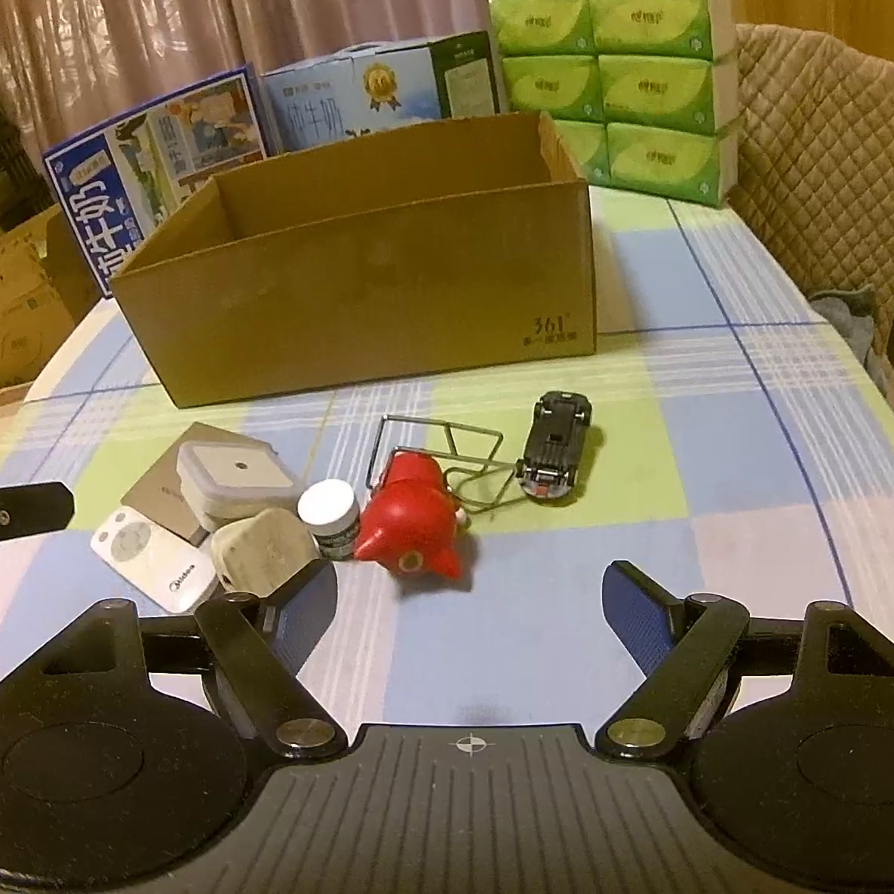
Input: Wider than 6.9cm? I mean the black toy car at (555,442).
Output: No.
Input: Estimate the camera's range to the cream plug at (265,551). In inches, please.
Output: 10.2in.
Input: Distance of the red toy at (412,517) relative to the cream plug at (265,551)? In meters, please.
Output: 0.076m.
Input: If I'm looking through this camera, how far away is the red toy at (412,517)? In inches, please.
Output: 10.1in.
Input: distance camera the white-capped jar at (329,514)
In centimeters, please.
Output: 27.5cm.
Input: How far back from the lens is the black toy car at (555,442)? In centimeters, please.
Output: 30.5cm.
